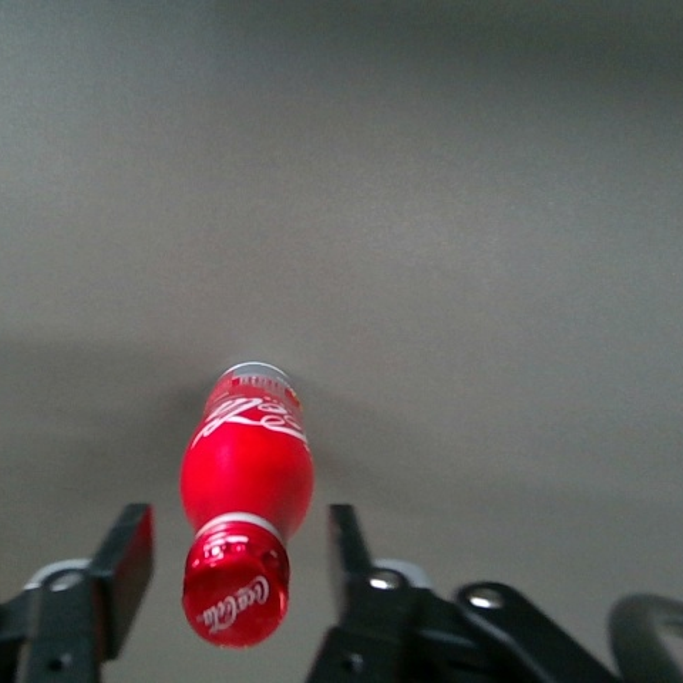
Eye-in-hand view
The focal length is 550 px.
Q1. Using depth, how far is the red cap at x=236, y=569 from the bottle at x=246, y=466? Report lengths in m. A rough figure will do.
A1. 0.04 metres

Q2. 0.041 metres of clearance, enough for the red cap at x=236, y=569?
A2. yes

